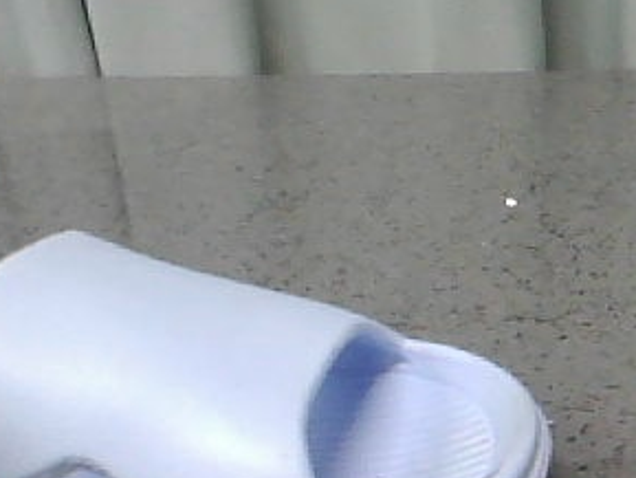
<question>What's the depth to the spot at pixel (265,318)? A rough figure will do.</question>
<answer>25 cm</answer>
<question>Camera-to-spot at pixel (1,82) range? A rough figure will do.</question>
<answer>68 cm</answer>
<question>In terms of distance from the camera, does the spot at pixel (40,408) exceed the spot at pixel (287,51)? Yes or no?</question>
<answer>no</answer>
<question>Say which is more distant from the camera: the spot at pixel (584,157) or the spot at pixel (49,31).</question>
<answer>the spot at pixel (49,31)</answer>
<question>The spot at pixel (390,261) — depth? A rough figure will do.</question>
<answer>39 cm</answer>
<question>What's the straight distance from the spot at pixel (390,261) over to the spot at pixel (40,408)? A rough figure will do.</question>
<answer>19 cm</answer>
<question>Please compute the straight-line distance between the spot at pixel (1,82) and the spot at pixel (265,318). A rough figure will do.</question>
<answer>48 cm</answer>
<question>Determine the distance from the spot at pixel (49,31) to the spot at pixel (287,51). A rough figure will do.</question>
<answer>14 cm</answer>
